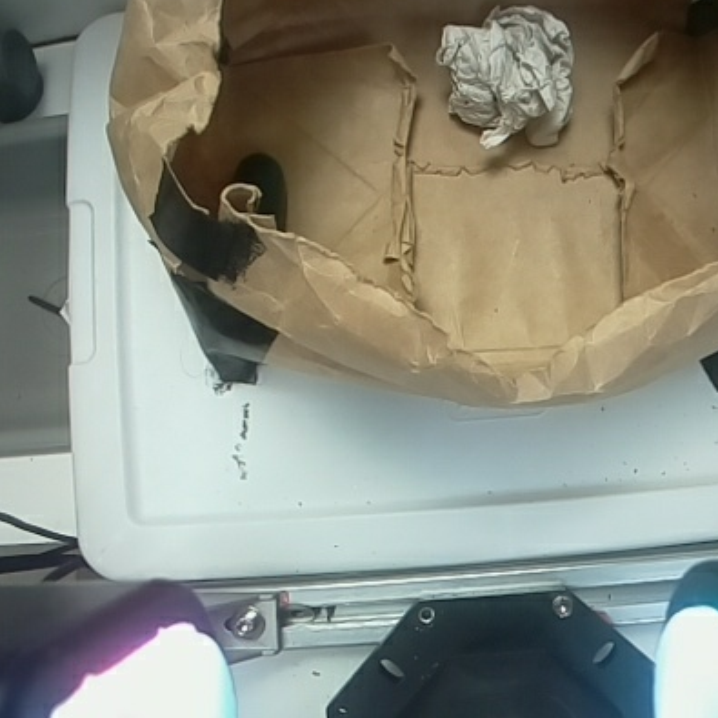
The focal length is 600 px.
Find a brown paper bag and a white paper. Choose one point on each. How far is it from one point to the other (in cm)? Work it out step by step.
Brown paper bag: at (506, 351), depth ≈ 28.4 cm
White paper: at (508, 69), depth ≈ 26.0 cm
Difference across the image ≈ 12.3 cm
Depth difference = 28.4 - 26.0 = 2.4 cm
Straight-line distance = sqrt(difference across the image^2 + depth difference^2) = sqrt(12.3^2 + 2.4^2) = 12.5 cm
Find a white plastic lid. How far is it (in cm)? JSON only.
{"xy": [471, 460], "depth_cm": 28.6}
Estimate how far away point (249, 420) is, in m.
0.291
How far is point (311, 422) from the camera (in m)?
0.289
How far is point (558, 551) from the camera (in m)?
0.281
